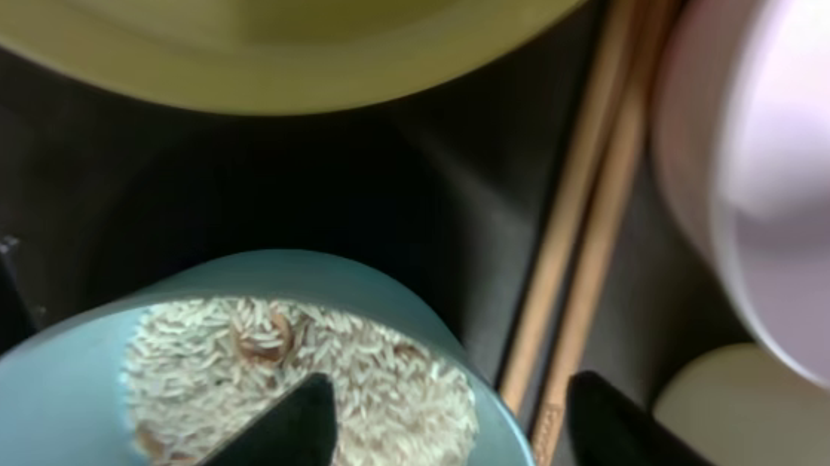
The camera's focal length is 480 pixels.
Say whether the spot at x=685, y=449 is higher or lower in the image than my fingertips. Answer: In the image, the spot at x=685, y=449 appears lower than the fingertips.
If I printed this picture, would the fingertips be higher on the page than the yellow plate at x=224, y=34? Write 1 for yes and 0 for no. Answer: 0.
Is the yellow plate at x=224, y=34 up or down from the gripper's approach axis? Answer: Go up.
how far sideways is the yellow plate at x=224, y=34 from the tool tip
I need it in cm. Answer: 4.8 cm to the left or so.
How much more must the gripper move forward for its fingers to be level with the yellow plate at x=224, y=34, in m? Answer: 0.041 m forward.
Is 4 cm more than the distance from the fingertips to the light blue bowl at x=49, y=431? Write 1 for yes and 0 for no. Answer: 0
